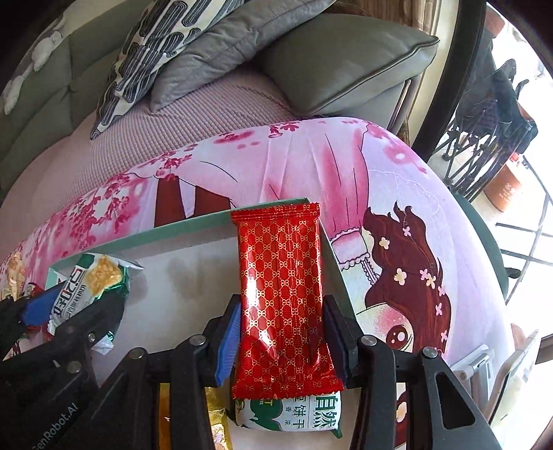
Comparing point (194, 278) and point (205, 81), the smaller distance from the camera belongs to point (194, 278).
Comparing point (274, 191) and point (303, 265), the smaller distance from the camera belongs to point (303, 265).
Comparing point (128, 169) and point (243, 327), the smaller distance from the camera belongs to point (243, 327).
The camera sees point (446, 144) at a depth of 74.2 cm.
